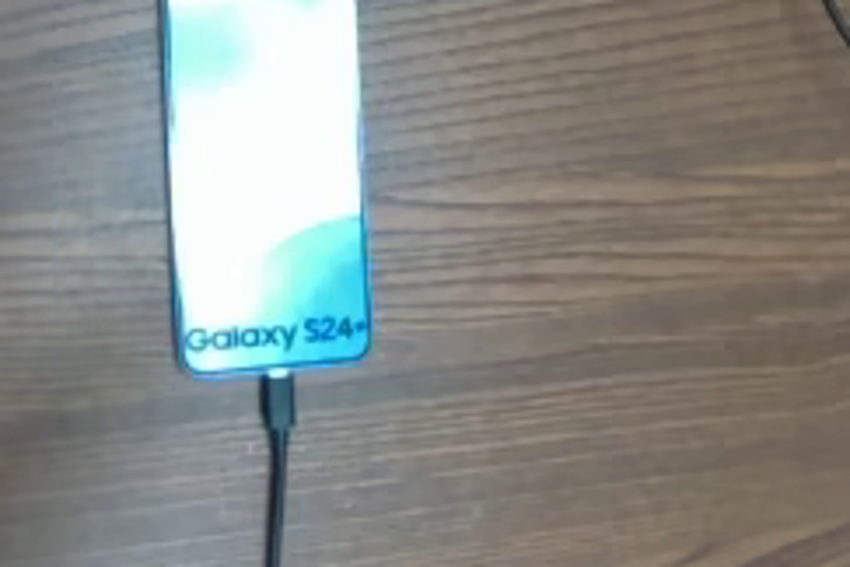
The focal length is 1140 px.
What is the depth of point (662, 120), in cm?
50.6
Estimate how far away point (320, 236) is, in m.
0.447
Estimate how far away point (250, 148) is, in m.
0.442
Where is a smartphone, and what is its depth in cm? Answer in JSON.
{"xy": [260, 15], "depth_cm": 44.6}
